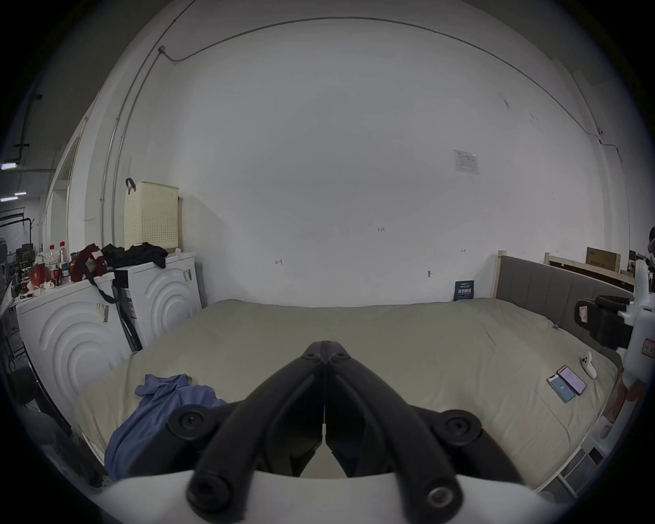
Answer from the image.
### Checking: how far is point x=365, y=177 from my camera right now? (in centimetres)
109.9 cm

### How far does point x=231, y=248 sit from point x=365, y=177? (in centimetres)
98.9 cm

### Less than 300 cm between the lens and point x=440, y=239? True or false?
true

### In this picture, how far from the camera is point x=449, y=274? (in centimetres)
115.2 cm

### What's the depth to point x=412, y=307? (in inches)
41.6 in

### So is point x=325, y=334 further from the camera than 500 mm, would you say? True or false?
true

